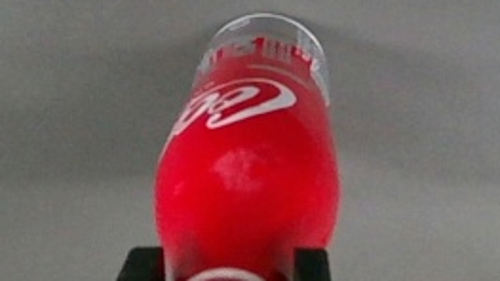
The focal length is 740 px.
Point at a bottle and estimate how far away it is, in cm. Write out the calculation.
Location: (244, 171)
Edge pixels: (159, 236), (330, 239)
Apparent size = √((330 − 159)² + (239 − 236)²) = 171 px
Physical size ≈ 4.0 cm
Depth = focal length × physical size ÷ apparent size = 740 × 4.0 ÷ 171 = 17.3 cm
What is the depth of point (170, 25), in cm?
29.8
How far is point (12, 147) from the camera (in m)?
0.313
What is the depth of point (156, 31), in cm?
29.9
